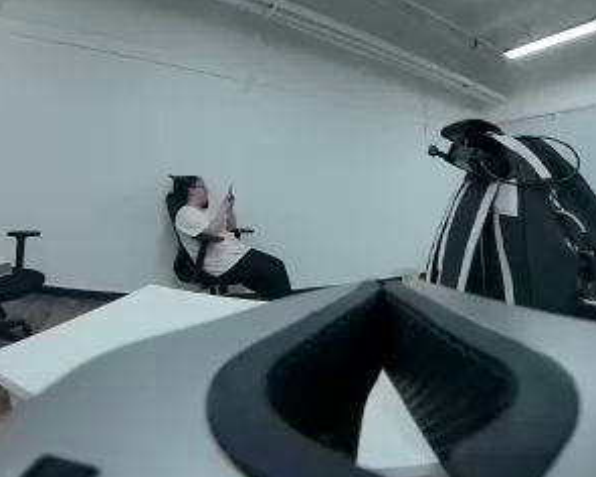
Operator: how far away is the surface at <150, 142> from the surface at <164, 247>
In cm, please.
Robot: 91.0 centimeters
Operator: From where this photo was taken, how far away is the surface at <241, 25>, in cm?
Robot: 262.7 centimeters
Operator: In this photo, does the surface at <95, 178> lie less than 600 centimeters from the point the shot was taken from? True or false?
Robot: true
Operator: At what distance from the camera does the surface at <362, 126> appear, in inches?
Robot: 133.1 inches
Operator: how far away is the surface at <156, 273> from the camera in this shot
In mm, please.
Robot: 2796 millimeters
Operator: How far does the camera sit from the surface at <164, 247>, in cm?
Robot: 278.4 centimeters
